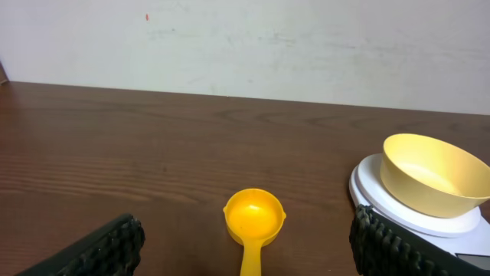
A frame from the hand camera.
Along the approach direction, how far is the scoop at x=255, y=216 past the fingertips? Answer in m. Answer in JSON.
Answer:
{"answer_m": 0.149}
In this wrist-cam shot, is the bowl at x=432, y=179 on the left or the right side of the fingers? Answer in JSON.
Answer:
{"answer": "right"}
What distance is the bowl at x=432, y=179 from the camera at? Answer in m. Answer in JSON.
Answer:
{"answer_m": 0.324}
